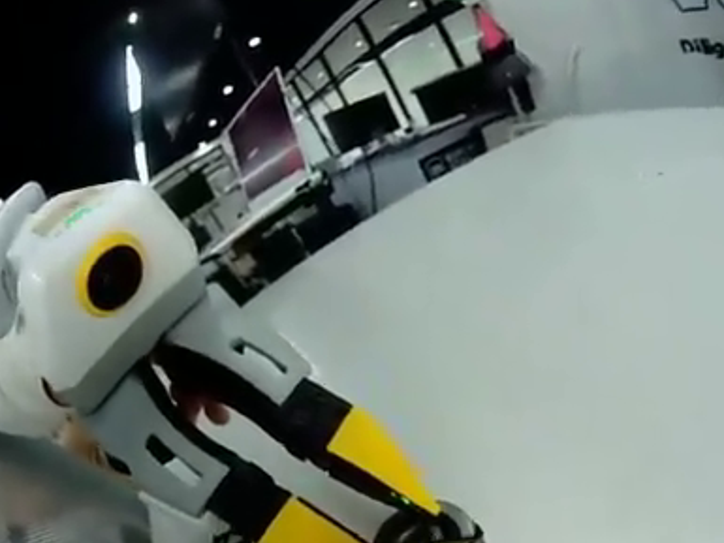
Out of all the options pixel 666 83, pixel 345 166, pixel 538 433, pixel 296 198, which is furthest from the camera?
pixel 345 166

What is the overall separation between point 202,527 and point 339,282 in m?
0.317

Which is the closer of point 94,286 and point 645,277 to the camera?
point 94,286

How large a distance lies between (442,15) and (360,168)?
6.360 ft

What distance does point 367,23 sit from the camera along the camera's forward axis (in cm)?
367.3

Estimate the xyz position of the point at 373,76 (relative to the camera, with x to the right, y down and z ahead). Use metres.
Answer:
(0.054, -2.208, 4.085)

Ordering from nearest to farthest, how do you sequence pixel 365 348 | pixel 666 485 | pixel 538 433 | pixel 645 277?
pixel 666 485
pixel 538 433
pixel 645 277
pixel 365 348

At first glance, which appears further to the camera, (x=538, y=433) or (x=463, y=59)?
(x=463, y=59)

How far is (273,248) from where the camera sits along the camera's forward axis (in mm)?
3808

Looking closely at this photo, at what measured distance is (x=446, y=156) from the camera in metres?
2.159

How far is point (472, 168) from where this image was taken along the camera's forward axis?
0.770m

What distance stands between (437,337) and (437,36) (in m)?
3.725

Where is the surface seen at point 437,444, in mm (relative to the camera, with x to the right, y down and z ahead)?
(36, 84, 178)

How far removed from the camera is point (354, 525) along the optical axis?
6.09 inches

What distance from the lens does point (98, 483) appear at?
0.263 metres

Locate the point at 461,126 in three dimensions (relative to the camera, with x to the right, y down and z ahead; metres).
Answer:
(0.536, -0.852, 2.139)

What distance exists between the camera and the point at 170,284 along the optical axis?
0.447ft

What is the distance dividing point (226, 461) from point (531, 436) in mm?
128

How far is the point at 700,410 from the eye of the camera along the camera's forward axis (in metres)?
0.114

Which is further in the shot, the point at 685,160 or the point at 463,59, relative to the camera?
the point at 463,59

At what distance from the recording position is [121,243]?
0.116 meters

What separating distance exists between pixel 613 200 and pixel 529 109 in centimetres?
225.3

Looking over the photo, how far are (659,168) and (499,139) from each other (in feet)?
6.597
